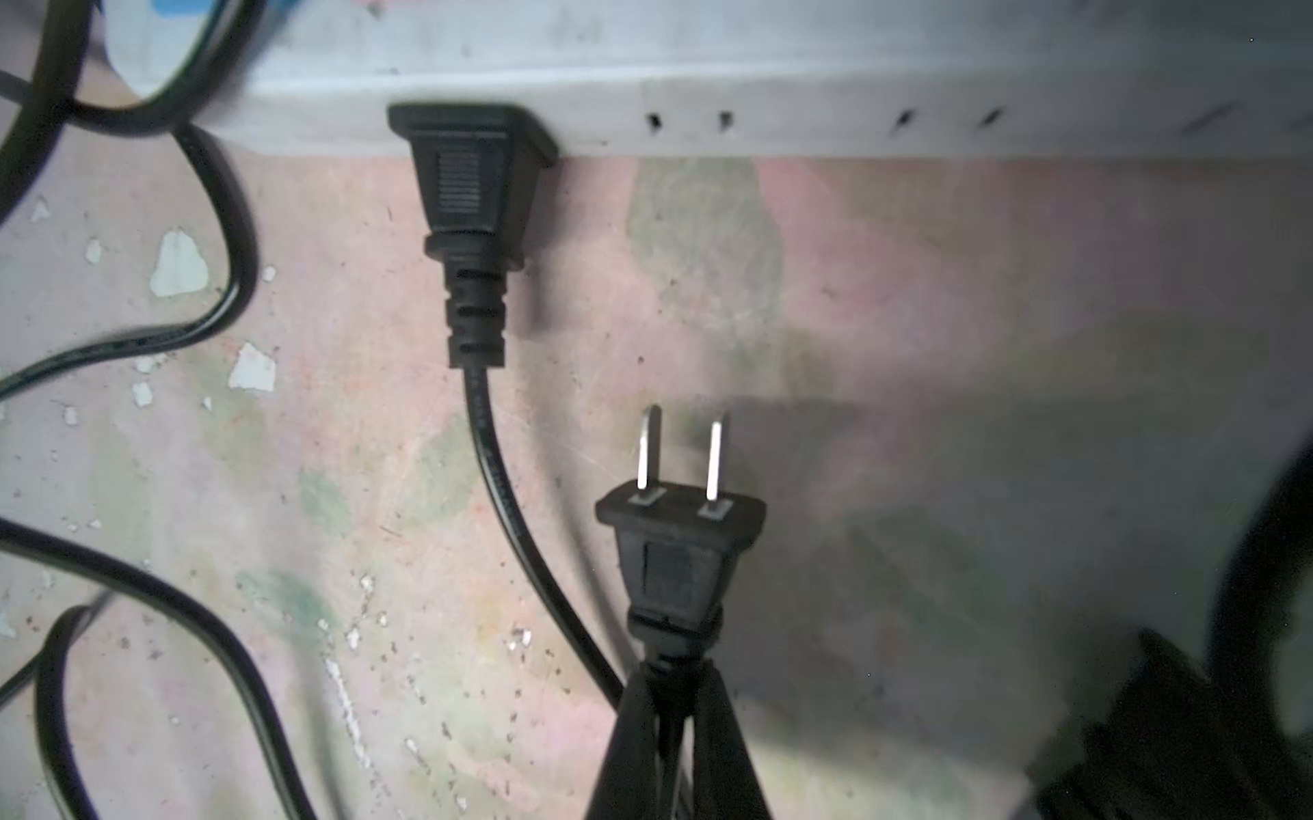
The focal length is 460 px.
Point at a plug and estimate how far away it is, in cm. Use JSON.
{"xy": [686, 531], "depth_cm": 7.8}
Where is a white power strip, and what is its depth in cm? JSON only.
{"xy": [713, 78], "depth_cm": 7.1}
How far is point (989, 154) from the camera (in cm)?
8.5
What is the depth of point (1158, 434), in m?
0.087
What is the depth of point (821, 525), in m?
0.100
